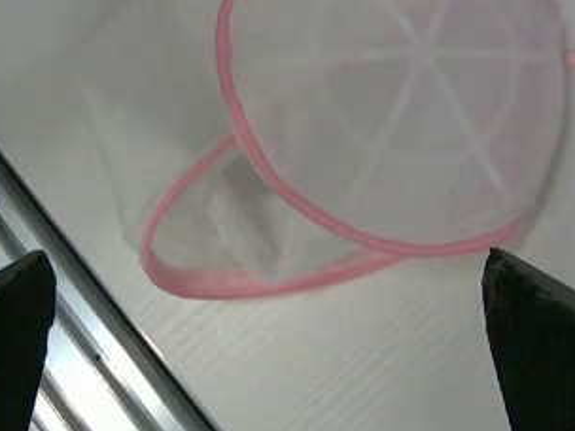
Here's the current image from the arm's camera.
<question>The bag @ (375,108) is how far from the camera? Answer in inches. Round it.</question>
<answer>14 in</answer>
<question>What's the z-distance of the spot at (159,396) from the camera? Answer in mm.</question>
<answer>365 mm</answer>
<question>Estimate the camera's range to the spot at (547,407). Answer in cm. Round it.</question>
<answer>12 cm</answer>
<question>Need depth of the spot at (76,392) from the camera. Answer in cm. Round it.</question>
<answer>38 cm</answer>
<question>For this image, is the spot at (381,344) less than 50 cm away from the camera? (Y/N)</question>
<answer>Y</answer>
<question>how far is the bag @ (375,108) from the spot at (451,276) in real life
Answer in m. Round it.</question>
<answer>0.09 m</answer>
